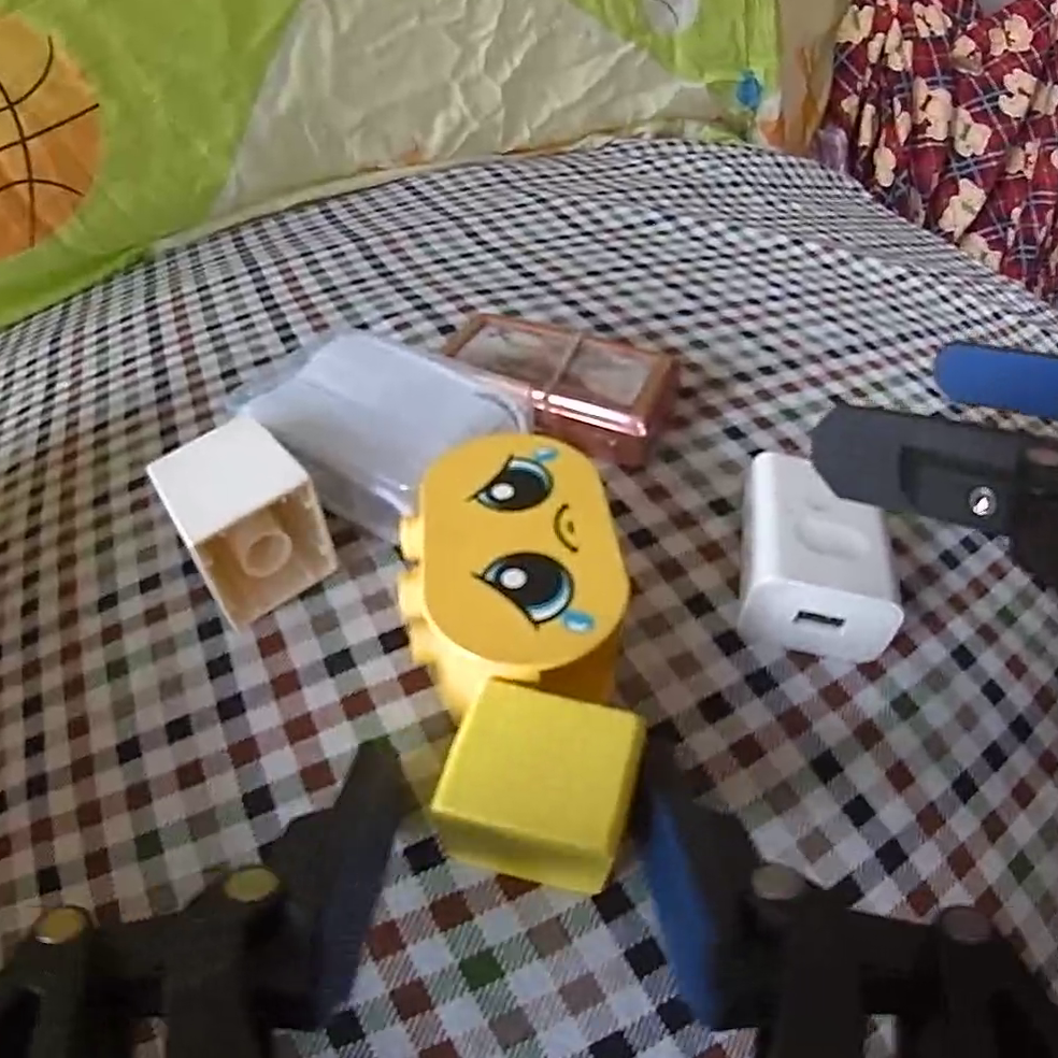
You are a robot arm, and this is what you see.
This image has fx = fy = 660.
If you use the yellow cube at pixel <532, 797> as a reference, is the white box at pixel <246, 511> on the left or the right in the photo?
left
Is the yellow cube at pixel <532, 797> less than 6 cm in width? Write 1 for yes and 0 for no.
1
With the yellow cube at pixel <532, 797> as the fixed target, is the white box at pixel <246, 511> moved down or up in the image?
down
